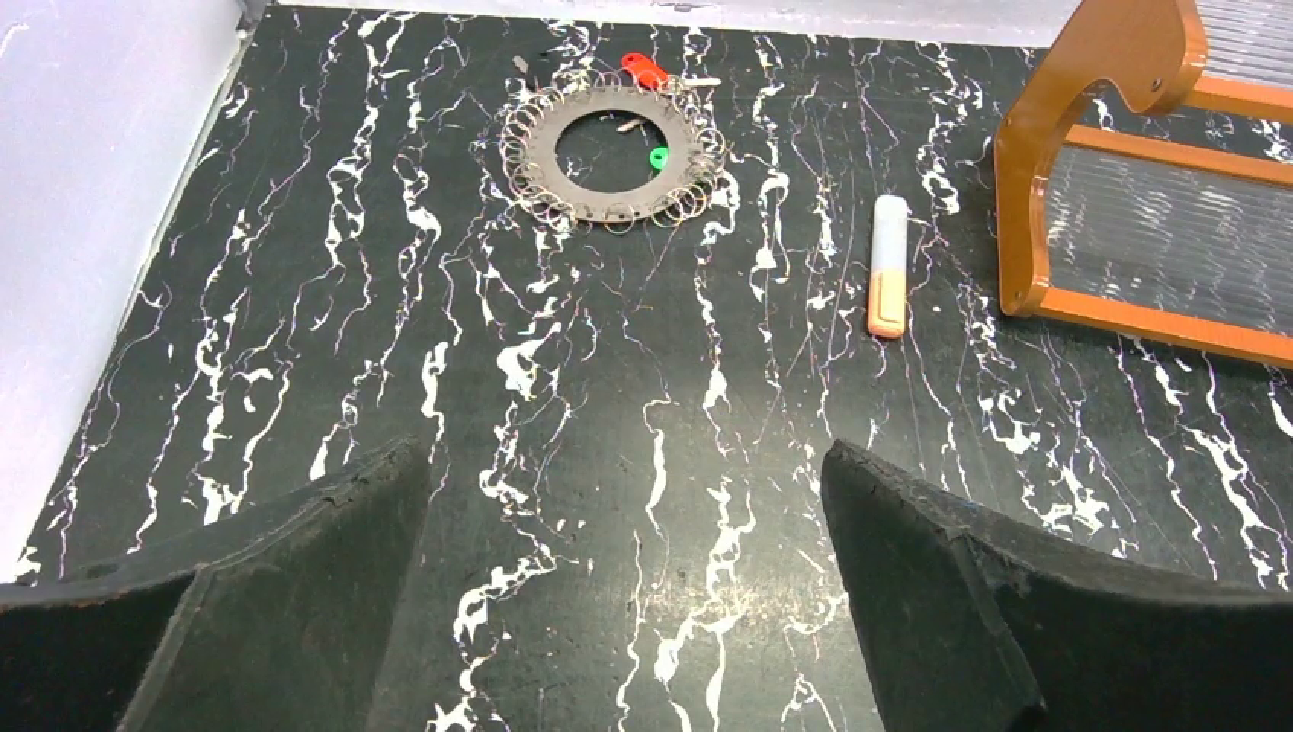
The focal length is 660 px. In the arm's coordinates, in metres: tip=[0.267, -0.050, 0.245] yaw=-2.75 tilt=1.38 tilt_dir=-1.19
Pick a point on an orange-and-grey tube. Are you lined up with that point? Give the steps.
Orange-and-grey tube: pixel (886, 296)
Going straight down, the gripper lands at: (606, 612)
Offset right in the image ≈ 0.180 m
Offset up in the image ≈ 0.196 m
Image right, in the arm's axes = (cos(yaw), sin(yaw)) = (cos(-2.75), sin(-2.75)) = (-0.924, -0.382)
Image up, in the arm's axes = (-sin(yaw), cos(yaw)) = (0.382, -0.924)
Move = offset right · image right + offset up · image up = 0.180 · (-0.924, -0.382) + 0.196 · (0.382, -0.924) = (-0.091, -0.250) m
Target = tip + move = (0.267, -0.050) + (-0.091, -0.250) = (0.176, -0.300) m
Distance to move = √((-0.091)² + (-0.250)²) = 0.266 m
Lined up (within 0.02 m)? 0.266 ≥ 0.02, so no
